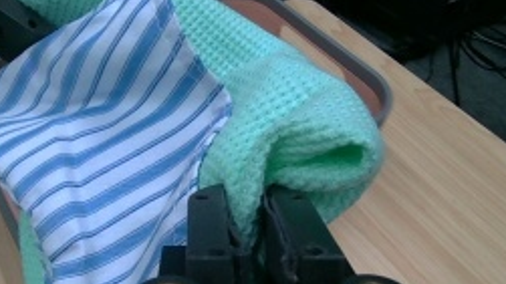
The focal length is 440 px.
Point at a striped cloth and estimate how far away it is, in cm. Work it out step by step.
Location: (89, 125)
Endpoints: (21, 205), (229, 104)
Apparent span = sqrt((229 - 21)^2 + (205 - 104)^2) = 231 px
Physical span: about 7.4 cm
Depth = focal length * physical span / apparent span = 440 * 7.4 / 231 = 14.1 cm
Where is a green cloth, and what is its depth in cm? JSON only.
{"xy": [297, 142], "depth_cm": 10.5}
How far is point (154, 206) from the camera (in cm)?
13.2
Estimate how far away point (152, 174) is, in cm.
13.7
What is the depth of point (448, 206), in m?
0.368
